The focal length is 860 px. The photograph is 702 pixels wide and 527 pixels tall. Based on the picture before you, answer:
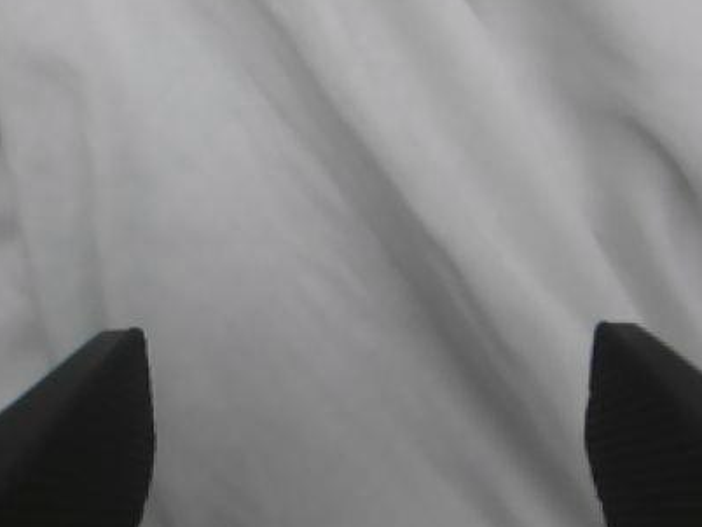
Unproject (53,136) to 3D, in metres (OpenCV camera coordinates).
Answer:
(-0.062, -0.026, 0.178)

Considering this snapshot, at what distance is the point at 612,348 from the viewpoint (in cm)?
11.2

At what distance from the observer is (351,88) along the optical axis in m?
0.171

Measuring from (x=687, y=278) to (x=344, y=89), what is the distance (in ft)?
0.263

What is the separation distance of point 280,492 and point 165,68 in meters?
0.093

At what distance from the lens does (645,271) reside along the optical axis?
17.7 centimetres

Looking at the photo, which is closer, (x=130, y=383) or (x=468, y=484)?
(x=130, y=383)

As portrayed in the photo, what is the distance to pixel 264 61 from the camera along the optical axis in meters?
0.174

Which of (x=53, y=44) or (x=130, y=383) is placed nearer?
(x=130, y=383)

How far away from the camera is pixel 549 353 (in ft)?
0.594

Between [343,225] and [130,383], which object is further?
[343,225]

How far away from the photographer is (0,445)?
91 millimetres

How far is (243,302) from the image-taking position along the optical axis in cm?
18.3

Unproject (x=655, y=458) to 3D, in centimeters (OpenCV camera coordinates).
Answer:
(3.4, 2.2, 10.1)

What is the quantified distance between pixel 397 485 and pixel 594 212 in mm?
71

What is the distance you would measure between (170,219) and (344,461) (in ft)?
0.207

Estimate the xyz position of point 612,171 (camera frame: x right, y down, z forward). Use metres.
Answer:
(0.054, -0.019, 0.176)

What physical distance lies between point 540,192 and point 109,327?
9.4 cm

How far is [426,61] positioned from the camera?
0.562ft

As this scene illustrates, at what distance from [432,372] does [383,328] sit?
0.044 feet

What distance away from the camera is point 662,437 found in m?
0.099
